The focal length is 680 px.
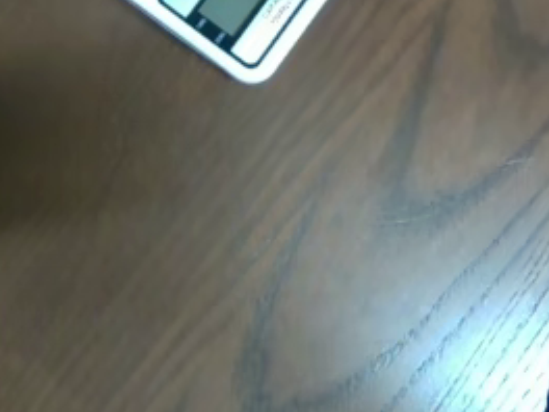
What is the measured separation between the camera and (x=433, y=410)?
12.37 inches

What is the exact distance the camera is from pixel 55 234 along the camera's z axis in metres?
0.308

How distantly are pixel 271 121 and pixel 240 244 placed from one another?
0.059 m

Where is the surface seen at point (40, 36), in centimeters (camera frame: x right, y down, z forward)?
(-11.2, -8.1, 31.0)

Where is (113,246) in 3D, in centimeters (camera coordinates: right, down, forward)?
(-7.4, 1.8, 30.9)

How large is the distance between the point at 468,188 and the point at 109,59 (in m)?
0.178

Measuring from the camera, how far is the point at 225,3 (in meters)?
0.297

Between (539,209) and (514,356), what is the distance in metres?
0.068

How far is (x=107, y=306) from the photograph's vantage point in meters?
0.308

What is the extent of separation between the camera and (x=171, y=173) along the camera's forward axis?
0.311 metres

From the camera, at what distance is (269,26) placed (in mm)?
300

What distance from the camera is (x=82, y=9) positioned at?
0.311m

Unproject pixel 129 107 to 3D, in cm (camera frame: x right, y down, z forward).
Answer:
(-6.8, -4.7, 31.1)

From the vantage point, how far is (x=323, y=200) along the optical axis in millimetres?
314

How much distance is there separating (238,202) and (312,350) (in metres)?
0.074

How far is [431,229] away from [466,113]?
0.057 meters

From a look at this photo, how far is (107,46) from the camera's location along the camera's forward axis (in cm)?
31.1

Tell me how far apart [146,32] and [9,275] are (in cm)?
13.0
